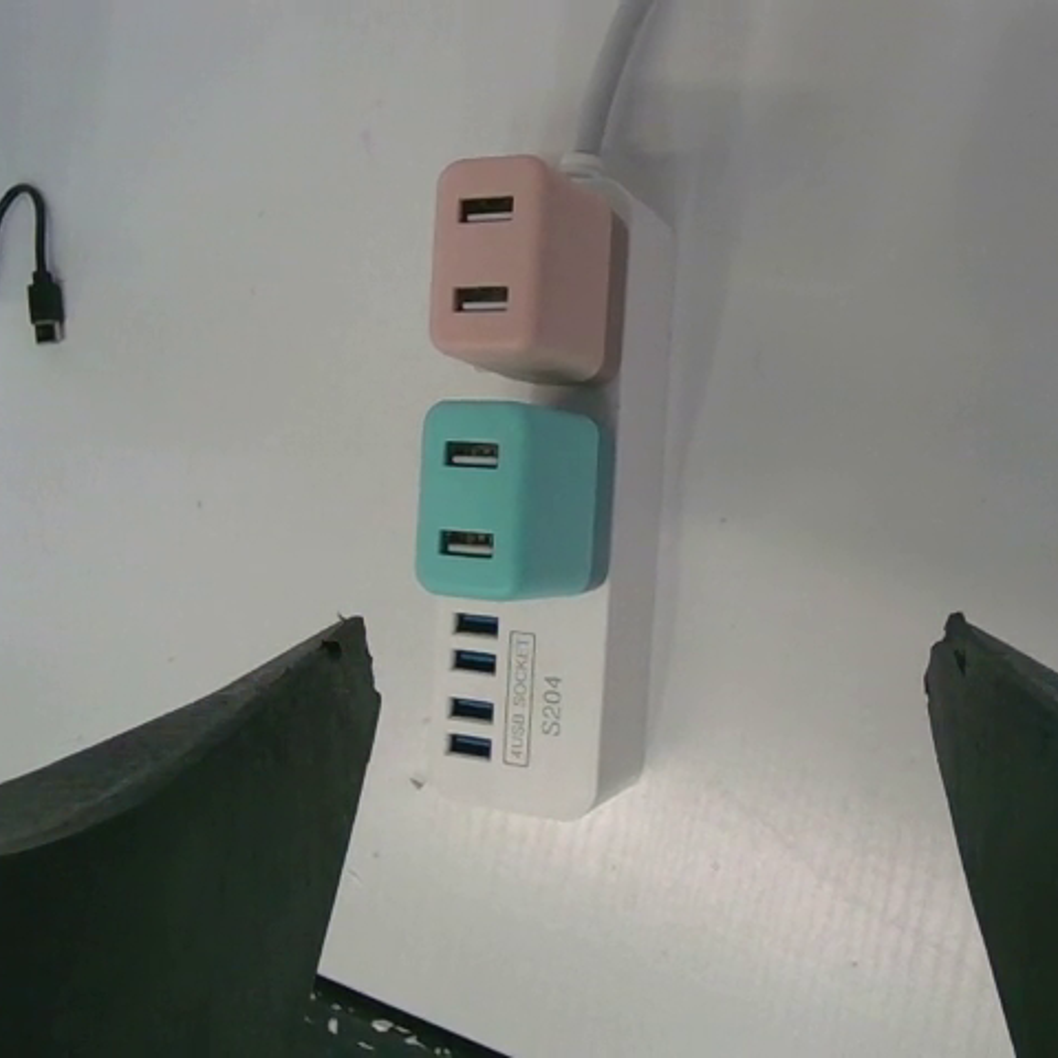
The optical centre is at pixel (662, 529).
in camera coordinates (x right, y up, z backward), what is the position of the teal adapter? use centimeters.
(-3.0, -0.1, -18.7)
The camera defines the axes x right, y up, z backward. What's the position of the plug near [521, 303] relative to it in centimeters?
(-2.8, 4.4, -18.6)
